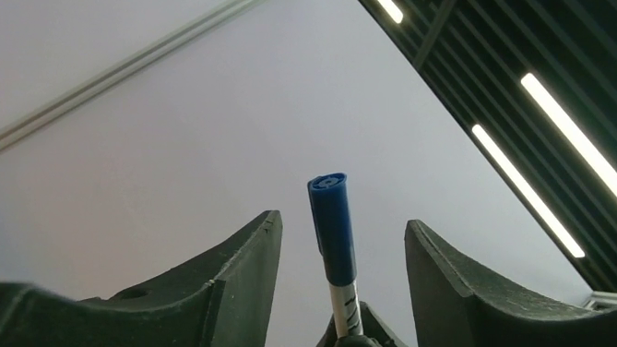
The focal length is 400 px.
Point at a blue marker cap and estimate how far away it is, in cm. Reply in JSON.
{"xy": [326, 187], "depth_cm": 11.7}
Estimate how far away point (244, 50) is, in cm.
91.7
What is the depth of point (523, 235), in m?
0.88
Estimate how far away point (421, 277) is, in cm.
11.7
